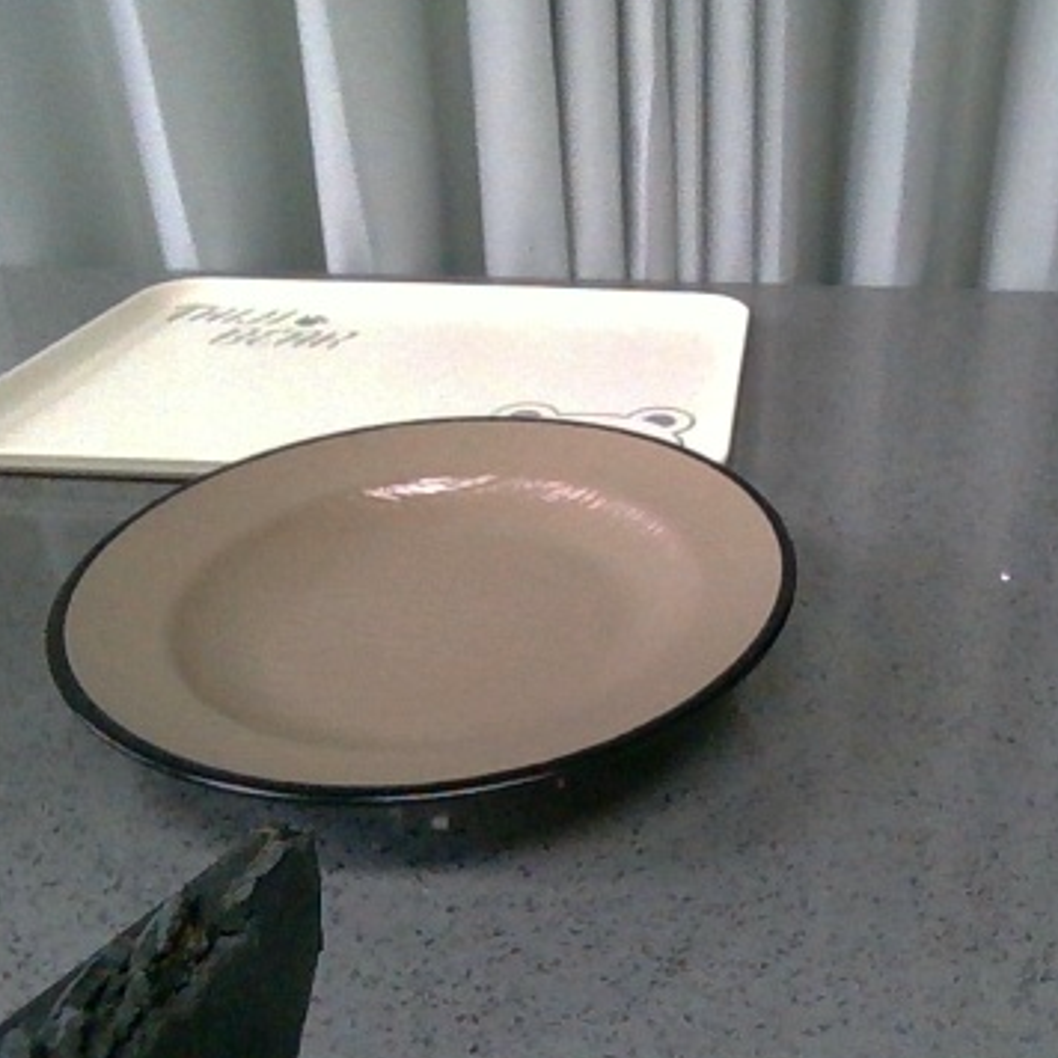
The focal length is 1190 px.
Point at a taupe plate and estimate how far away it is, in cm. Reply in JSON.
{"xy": [429, 607], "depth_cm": 40.3}
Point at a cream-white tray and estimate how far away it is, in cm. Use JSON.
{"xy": [197, 372], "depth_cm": 65.0}
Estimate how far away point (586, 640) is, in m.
0.387
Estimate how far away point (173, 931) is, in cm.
8.2
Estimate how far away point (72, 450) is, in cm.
56.0
